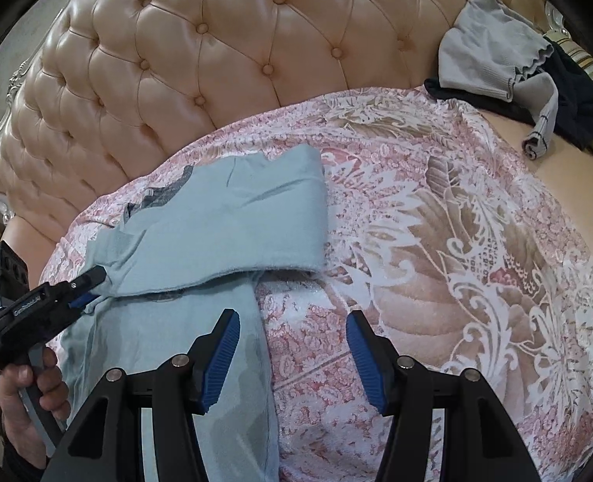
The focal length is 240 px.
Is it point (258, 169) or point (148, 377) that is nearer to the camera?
point (148, 377)

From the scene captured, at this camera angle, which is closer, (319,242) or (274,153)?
(319,242)

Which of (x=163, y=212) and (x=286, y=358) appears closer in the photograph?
(x=286, y=358)

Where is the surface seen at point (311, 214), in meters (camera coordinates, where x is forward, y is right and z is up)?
(0.180, 0.012, 0.020)

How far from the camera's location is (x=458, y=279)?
13.6cm

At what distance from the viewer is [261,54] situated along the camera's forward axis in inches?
12.99

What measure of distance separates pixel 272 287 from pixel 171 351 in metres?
0.096

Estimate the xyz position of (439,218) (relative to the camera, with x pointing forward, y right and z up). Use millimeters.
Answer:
(168, 114, 19)

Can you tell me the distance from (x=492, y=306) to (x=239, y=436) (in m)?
0.180

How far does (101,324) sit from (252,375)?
0.190 m

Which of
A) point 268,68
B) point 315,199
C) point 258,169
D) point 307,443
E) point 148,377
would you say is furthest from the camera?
point 268,68

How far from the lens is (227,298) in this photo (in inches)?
6.58

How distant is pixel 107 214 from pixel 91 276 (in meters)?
0.297

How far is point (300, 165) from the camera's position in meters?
0.219

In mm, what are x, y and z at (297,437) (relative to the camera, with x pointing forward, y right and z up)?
(104, 1, -112)

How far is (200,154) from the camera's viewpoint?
0.346m

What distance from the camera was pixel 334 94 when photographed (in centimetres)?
38.6

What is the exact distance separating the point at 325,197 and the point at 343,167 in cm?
4.9

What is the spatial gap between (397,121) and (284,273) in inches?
9.77

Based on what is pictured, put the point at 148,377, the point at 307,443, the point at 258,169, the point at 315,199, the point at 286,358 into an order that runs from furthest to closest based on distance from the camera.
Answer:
the point at 258,169
the point at 315,199
the point at 286,358
the point at 307,443
the point at 148,377

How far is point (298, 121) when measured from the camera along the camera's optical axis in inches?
12.62

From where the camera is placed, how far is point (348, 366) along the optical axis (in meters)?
0.124

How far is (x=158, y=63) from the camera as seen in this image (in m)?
0.293
